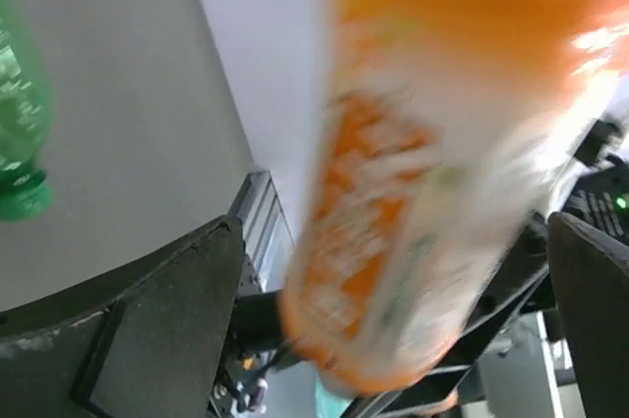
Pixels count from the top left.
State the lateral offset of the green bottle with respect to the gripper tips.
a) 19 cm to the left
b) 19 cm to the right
a)
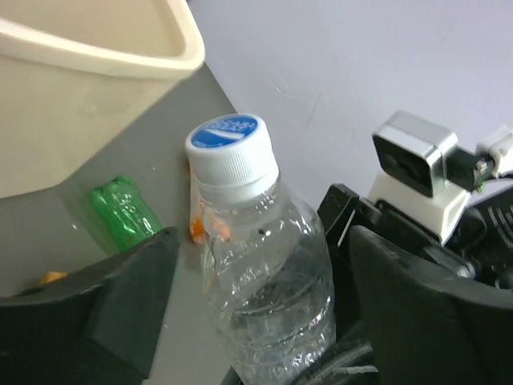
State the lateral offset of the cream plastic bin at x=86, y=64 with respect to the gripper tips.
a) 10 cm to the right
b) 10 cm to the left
b)
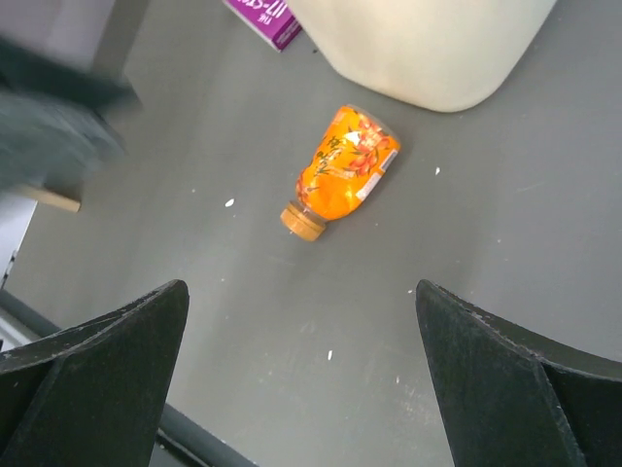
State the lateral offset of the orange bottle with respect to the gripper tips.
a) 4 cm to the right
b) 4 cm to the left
a)
